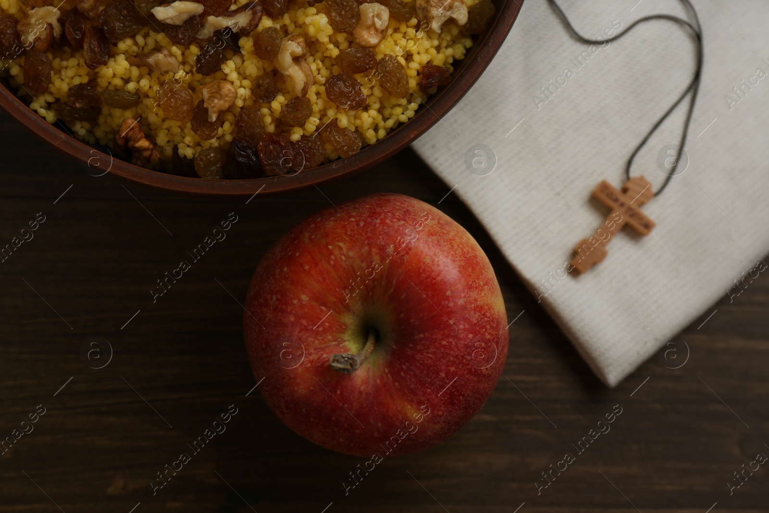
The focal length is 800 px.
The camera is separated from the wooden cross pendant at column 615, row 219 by 29.7cm.
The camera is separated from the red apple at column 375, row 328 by 25.3cm.
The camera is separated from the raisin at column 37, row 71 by 23.7cm.
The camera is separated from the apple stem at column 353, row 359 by 22.8cm.
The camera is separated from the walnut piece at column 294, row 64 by 24.1cm.
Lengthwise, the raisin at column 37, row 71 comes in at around 1.3cm.
